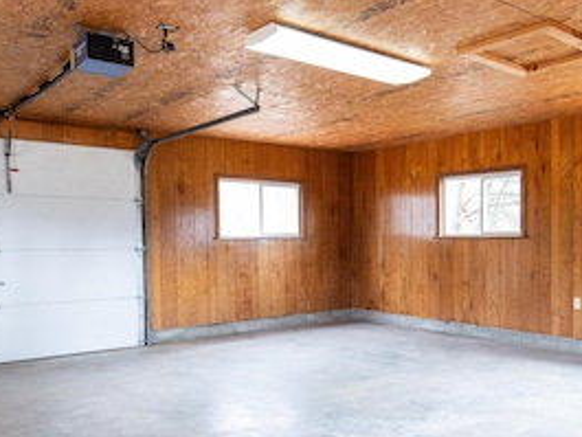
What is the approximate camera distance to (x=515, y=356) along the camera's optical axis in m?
5.74

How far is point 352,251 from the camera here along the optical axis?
9.01 metres

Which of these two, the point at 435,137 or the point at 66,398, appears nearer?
the point at 66,398

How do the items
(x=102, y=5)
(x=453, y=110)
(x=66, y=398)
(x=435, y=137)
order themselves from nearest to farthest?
(x=102, y=5), (x=66, y=398), (x=453, y=110), (x=435, y=137)

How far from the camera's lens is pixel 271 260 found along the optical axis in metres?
8.29

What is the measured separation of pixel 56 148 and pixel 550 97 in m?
5.04

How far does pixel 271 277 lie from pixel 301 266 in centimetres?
51

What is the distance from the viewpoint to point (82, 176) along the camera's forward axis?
7.06 metres

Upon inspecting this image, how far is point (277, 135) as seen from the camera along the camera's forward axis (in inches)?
300

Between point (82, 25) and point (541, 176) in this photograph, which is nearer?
point (82, 25)

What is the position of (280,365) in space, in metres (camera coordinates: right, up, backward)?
(-0.06, -1.40, -5.75)

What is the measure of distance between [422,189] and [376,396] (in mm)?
3919

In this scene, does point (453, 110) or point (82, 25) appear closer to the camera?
point (82, 25)

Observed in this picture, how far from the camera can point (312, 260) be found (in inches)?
340

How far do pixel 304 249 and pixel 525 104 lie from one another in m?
3.99

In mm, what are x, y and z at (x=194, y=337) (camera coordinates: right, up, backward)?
(-1098, -1466, -7619)

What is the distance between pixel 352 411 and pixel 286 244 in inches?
176

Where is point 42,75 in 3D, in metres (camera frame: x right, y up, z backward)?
(-1.82, 1.07, -5.16)

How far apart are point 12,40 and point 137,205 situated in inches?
127

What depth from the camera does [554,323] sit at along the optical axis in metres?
6.02

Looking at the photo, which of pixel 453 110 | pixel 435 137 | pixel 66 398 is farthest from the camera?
pixel 435 137

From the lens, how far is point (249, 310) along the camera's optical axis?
26.6ft

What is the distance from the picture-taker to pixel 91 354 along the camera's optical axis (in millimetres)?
6852
